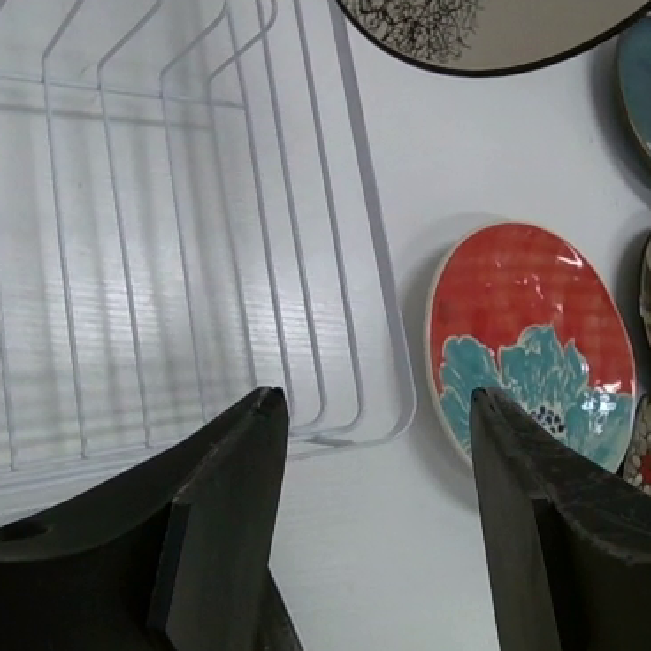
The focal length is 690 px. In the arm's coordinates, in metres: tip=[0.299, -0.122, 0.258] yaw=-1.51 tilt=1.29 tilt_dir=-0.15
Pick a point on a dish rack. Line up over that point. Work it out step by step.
Dish rack: at (108, 223)
Spot straight below the gripper: (108, 489)
Gap right in the picture ≈ -0.018 m
Gap up in the picture ≈ 0.139 m
Picture right, in the arm's axes = (cos(yaw), sin(yaw)) = (cos(-1.51), sin(-1.51)) = (0.061, -0.998)
Picture up, in the arm's axes = (-sin(yaw), cos(yaw)) = (0.998, 0.061)
Move = gap right · picture right + gap up · picture up = -0.018 · (0.061, -0.998) + 0.139 · (0.998, 0.061) = (0.138, 0.026) m
Target = tip + move = (0.299, -0.122) + (0.138, 0.026) = (0.437, -0.096) m
Length of the move = √(0.138² + 0.026²) = 0.140 m
Lined up to begin with (within 0.02 m)? 0.140 ≥ 0.02, so no
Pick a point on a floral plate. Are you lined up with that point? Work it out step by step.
Floral plate: at (522, 317)
Spot straight below the gripper: (108, 489)
Gap right in the picture ≈ 0.283 m
Gap up in the picture ≈ 0.141 m
Picture right, in the arm's axes = (cos(yaw), sin(yaw)) = (cos(-1.51), sin(-1.51)) = (0.061, -0.998)
Picture up, in the arm's axes = (-sin(yaw), cos(yaw)) = (0.998, 0.061)
Move = gap right · picture right + gap up · picture up = 0.283 · (0.061, -0.998) + 0.141 · (0.998, 0.061) = (0.158, -0.274) m
Target = tip + move = (0.299, -0.122) + (0.158, -0.274) = (0.457, -0.396) m
Length of the move = √(0.158² + (-0.274)²) = 0.316 m
Lined up (within 0.02 m)? 0.316 ≥ 0.02, so no
